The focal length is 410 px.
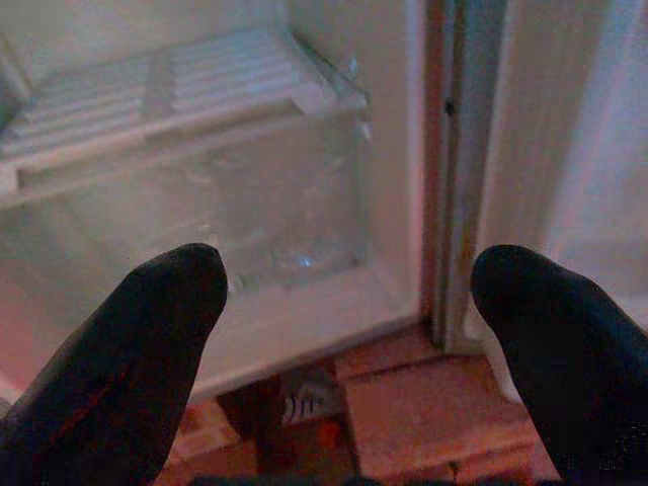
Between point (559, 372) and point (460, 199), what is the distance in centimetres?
24.6

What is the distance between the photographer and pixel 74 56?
1.534 feet

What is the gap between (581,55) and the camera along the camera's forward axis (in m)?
0.175

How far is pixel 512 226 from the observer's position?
27.7 cm

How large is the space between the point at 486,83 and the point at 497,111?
1.9cm

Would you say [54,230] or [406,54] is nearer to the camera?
[406,54]

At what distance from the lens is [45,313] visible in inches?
16.34

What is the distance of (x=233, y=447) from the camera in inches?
22.21

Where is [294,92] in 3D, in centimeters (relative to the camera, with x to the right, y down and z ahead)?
(-2.6, -12.0, 32.9)

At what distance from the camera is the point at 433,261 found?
390 millimetres

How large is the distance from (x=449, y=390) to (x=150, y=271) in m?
0.430

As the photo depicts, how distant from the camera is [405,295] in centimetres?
45.8

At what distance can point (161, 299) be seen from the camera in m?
0.073

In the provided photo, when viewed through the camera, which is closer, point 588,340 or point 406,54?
point 588,340

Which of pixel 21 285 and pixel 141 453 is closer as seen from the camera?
pixel 141 453

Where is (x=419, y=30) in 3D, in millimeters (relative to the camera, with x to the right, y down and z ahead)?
(59, -134, 260)

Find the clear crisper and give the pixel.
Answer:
[204,204]
